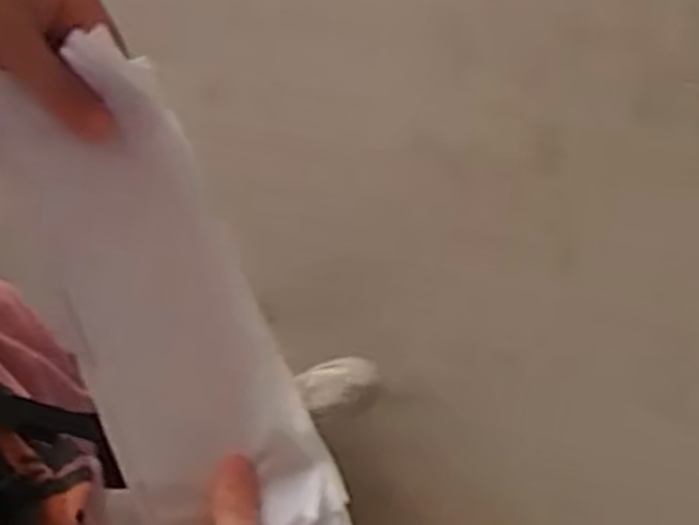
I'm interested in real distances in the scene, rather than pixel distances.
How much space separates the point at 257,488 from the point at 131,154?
6.37 inches

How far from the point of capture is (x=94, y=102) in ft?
1.419

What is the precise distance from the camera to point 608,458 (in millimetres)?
1466

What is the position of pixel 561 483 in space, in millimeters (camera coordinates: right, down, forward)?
(325, 340, 1453)

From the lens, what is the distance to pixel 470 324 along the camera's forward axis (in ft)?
5.126

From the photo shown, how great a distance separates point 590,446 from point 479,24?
0.832 meters

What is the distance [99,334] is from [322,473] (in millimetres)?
117

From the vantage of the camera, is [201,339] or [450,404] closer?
[201,339]

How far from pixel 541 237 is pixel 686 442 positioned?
471 millimetres

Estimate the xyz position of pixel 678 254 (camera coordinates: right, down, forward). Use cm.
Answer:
(62.9, -1.3, 185.9)

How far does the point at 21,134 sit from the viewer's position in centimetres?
43.4

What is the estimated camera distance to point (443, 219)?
66.47 inches

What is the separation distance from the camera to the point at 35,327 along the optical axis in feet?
2.480

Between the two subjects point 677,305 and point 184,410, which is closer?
point 184,410

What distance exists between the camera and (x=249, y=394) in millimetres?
409

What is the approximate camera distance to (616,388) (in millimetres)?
1492

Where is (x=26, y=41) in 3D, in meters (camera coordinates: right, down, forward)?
(-0.144, -0.098, 0.424)

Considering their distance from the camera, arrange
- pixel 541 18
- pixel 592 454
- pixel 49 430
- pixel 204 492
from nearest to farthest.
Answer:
1. pixel 204 492
2. pixel 49 430
3. pixel 592 454
4. pixel 541 18

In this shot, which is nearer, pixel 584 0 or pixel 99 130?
pixel 99 130

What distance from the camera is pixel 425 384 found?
4.992 feet

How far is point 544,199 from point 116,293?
1.421m

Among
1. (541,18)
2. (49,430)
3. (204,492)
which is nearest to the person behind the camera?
(204,492)

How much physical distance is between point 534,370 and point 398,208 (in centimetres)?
39.9
